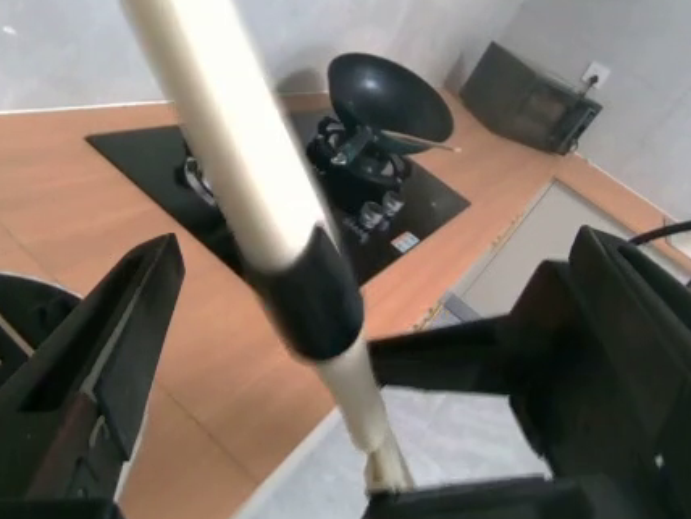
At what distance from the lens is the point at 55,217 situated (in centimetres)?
59.5

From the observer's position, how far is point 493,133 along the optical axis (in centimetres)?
176.3

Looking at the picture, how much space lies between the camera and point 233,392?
53.2 centimetres

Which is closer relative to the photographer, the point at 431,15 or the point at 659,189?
the point at 431,15

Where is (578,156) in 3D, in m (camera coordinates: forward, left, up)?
(1.889, -0.830, 0.366)

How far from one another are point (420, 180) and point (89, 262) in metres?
0.820

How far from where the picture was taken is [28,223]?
1.863 ft

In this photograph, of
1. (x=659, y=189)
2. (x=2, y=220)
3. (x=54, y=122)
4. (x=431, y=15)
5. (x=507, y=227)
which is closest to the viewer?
(x=2, y=220)

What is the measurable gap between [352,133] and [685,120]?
1.267 meters

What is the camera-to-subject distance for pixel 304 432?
1.767ft

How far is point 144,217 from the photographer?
674mm

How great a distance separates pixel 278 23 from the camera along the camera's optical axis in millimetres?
1032

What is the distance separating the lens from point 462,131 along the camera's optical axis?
1636 millimetres

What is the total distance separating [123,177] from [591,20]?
1.600 meters

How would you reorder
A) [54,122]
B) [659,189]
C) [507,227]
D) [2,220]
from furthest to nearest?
[659,189]
[507,227]
[54,122]
[2,220]

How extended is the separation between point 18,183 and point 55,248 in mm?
115

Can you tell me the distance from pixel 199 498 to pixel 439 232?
75.5cm

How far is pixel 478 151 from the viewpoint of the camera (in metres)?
1.572

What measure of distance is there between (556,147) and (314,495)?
1.366 m

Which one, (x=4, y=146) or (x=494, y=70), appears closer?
(x=4, y=146)

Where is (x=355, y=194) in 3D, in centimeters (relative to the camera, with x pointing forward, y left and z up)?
(98.4, -2.0, 11.8)

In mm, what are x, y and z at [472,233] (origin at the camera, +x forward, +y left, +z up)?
(1125, -269, 54)

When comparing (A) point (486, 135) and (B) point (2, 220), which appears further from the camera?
(A) point (486, 135)
